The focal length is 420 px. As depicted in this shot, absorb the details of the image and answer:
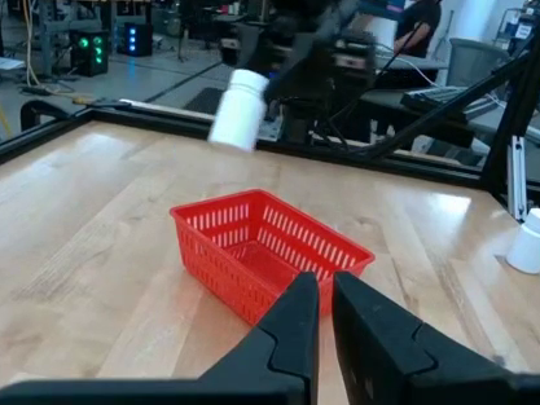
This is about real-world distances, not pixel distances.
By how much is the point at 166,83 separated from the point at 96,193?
372.4 centimetres

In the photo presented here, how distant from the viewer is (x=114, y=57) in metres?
4.52

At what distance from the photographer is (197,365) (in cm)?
29.1

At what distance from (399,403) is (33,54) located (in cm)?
444.6

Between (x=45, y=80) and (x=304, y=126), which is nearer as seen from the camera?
(x=304, y=126)

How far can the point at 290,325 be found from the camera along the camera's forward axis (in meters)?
0.07

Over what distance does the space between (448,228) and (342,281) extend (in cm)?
52.2

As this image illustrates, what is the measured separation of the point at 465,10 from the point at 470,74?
2066mm

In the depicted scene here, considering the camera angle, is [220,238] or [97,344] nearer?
[97,344]

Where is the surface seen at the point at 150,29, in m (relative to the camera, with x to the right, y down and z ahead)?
(-1.259, -1.838, 4.506)

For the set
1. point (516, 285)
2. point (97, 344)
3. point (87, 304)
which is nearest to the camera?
point (97, 344)

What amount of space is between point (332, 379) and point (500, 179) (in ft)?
1.88

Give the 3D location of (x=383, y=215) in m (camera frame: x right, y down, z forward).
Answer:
(0.156, 0.018, 0.568)

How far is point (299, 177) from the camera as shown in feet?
2.12

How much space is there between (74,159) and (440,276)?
48.8 centimetres

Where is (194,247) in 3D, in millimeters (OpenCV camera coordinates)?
(-64, 39, 360)

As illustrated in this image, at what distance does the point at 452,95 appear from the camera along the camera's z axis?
102.8cm

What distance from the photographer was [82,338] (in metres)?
0.30

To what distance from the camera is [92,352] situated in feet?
0.94

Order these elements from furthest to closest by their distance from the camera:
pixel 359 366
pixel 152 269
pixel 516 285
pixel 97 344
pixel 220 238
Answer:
pixel 516 285 > pixel 220 238 > pixel 152 269 > pixel 97 344 > pixel 359 366

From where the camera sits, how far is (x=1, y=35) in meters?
3.67

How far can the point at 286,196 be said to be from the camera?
0.58m

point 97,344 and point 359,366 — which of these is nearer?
point 359,366
